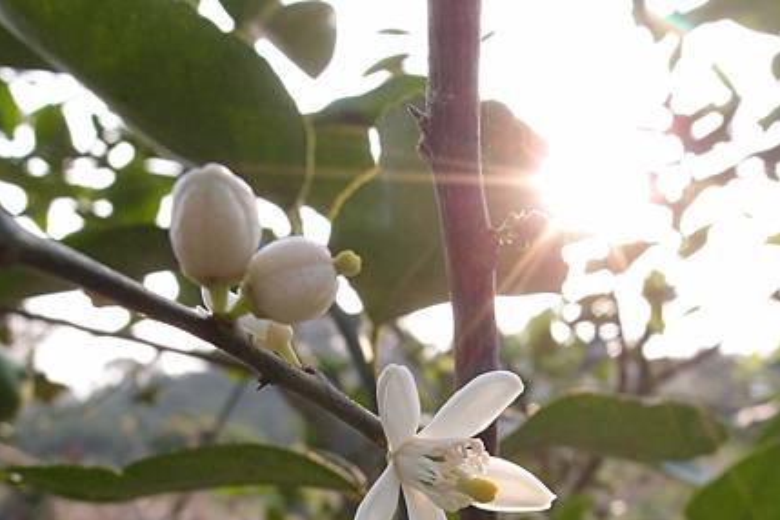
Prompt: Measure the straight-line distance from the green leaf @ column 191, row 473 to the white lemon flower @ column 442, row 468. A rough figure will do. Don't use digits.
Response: Fifty-two millimetres.

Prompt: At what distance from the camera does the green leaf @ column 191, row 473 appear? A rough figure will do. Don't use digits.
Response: Two hundred thirty-six millimetres.

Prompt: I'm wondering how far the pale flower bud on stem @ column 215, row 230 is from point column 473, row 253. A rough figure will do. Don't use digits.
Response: Thirty-three millimetres.

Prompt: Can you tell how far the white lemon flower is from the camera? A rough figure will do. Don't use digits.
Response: Two hundred eight millimetres.

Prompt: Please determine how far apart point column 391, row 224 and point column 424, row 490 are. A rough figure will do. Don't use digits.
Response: Fifty millimetres.

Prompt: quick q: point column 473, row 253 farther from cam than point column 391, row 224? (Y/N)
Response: N.

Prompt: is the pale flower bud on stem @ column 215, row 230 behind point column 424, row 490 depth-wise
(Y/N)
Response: N.

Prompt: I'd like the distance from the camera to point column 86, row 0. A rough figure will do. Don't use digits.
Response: Two hundred nine millimetres.

